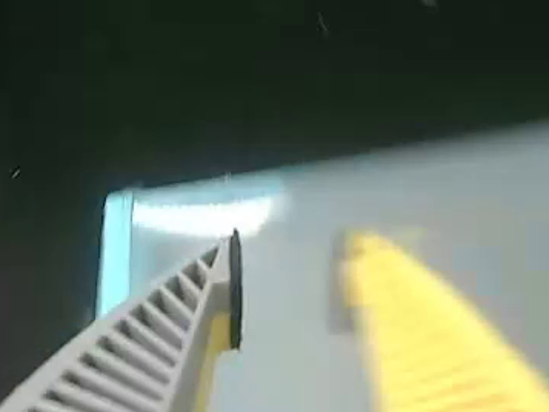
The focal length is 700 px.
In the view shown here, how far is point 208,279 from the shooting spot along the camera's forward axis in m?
0.12

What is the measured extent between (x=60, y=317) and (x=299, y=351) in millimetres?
91

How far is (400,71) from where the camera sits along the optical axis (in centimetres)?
27.3

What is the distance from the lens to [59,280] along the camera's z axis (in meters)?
0.27

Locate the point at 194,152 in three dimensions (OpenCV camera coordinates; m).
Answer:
(-0.032, -0.021, 0.283)

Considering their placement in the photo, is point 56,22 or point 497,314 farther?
point 56,22

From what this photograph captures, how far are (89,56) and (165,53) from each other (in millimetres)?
37

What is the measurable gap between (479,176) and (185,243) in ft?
0.37

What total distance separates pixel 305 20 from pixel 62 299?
149 mm

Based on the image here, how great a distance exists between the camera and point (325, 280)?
0.25 meters

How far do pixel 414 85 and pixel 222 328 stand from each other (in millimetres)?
178

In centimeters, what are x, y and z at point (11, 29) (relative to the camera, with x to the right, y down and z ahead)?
(-12.7, -8.5, 34.3)

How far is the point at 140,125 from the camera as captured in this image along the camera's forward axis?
296mm

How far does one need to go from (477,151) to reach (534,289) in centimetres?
5.5

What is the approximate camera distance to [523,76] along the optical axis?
0.26 m

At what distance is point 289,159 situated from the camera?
0.27m

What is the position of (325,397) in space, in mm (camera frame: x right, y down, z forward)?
(16, 62, 229)

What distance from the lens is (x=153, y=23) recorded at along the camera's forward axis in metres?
0.32

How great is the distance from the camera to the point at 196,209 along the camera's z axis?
0.894 feet
